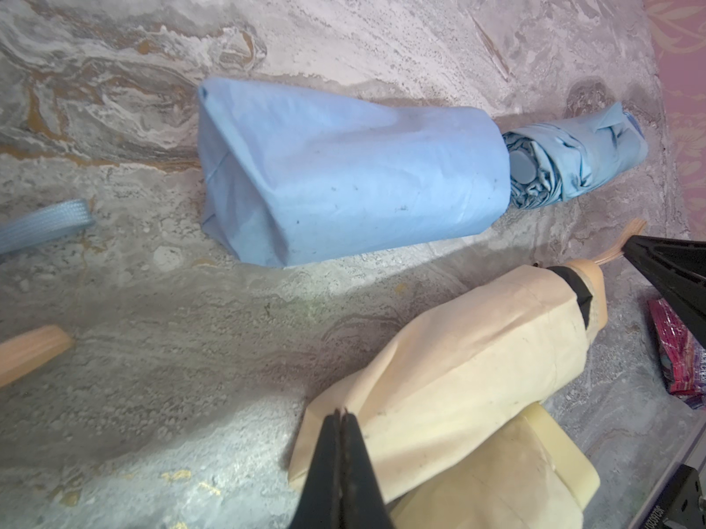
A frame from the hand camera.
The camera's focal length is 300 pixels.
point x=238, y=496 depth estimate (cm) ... 12.9
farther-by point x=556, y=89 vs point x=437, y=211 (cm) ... 12.9
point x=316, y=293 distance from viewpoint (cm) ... 15.1
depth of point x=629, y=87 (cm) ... 34.0
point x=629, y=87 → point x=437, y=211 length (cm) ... 37.0
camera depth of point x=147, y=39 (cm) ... 12.2
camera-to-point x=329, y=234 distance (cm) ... 11.0
